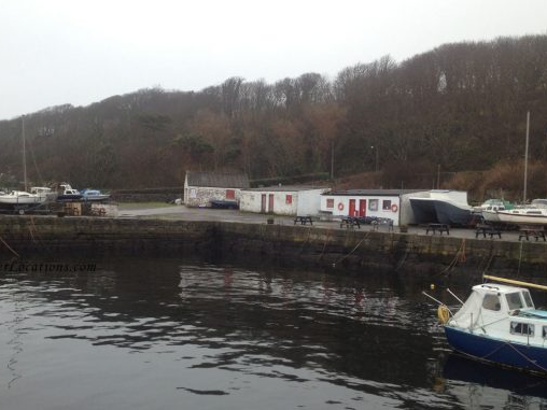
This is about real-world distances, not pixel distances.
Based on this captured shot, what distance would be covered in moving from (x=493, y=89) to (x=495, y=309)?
7410 centimetres

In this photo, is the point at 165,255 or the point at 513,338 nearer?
the point at 513,338

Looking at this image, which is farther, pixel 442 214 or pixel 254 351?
pixel 442 214

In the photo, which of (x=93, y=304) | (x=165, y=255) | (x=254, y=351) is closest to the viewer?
(x=254, y=351)

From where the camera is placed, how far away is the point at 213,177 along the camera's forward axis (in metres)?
63.4

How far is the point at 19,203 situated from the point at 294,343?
114ft

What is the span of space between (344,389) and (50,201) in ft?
130

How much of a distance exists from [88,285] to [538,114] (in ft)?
222

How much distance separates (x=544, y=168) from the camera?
2232 inches

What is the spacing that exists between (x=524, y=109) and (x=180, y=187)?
50.3 m

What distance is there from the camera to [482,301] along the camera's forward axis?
15591 millimetres

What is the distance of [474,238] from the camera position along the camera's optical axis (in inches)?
1168

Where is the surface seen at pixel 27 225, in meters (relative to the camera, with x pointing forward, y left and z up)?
(36.76, 17.67, -1.47)

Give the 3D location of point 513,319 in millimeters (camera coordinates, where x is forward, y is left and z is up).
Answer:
(14701, -6532, -3120)

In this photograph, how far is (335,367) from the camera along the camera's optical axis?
46.1 feet

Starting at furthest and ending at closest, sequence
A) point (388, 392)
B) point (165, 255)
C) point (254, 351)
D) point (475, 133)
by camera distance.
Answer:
point (475, 133), point (165, 255), point (254, 351), point (388, 392)

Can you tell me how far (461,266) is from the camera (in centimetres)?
2879

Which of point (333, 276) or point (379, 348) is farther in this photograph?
point (333, 276)

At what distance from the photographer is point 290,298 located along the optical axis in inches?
907

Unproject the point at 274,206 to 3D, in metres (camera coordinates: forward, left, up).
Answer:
(51.58, -0.03, -0.11)

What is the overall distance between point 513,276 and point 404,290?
5687 mm

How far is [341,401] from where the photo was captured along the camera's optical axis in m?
11.8

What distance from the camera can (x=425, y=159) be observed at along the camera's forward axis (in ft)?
250
